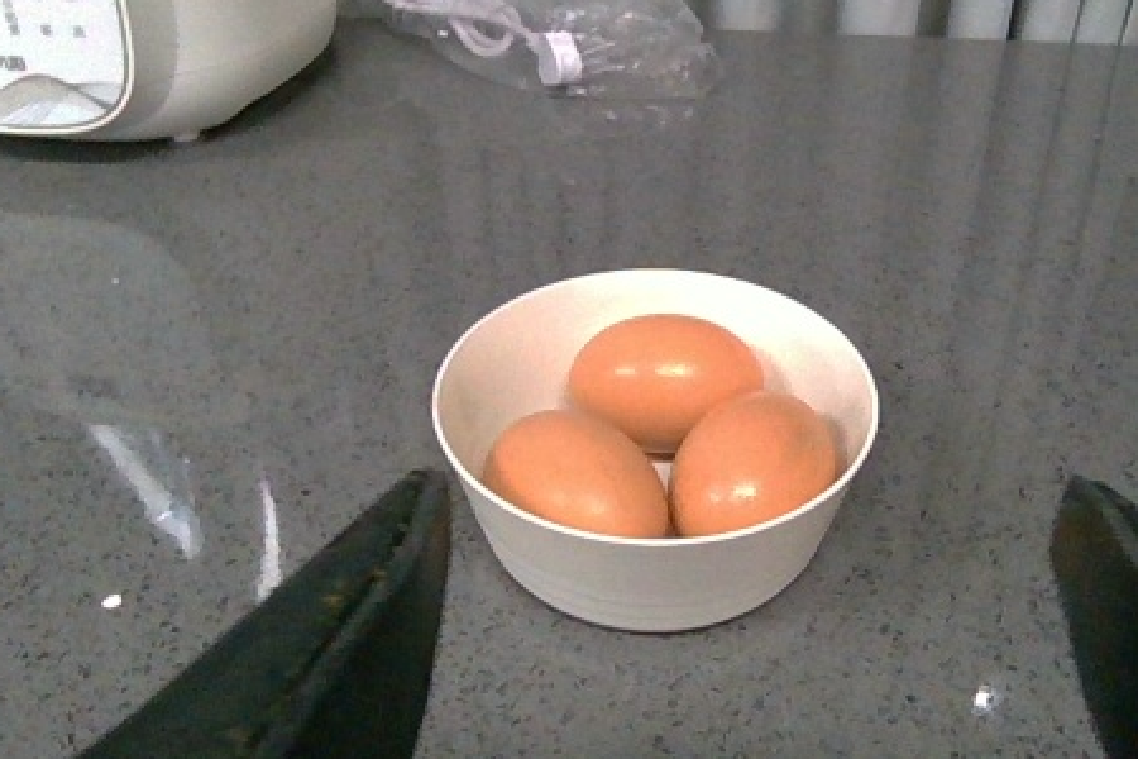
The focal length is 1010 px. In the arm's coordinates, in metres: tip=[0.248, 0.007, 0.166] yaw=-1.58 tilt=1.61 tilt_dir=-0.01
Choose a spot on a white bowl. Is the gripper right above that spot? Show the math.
White bowl: pixel (658, 557)
Where the gripper would land: below the picture
Error right in the picture ≈ -0.009 m
Error up in the picture ≈ 0.095 m
Picture right, in the arm's axes = (cos(yaw), sin(yaw)) = (cos(-1.58), sin(-1.58)) = (-0.009, -1.000)
Picture up, in the arm's axes = (-sin(yaw), cos(yaw)) = (1.000, -0.009)
Move = error right × picture right + error up × picture up = -0.009 × (-0.009, -1.000) + 0.095 × (1.000, -0.009) = (0.095, 0.008) m
Target = tip + move = (0.248, 0.007) + (0.095, 0.008) = (0.343, 0.015) m
Length of the move = √(0.095² + 0.008²) = 0.095 m
Lined up (within 0.02 m)? 0.095 ≥ 0.02, so no
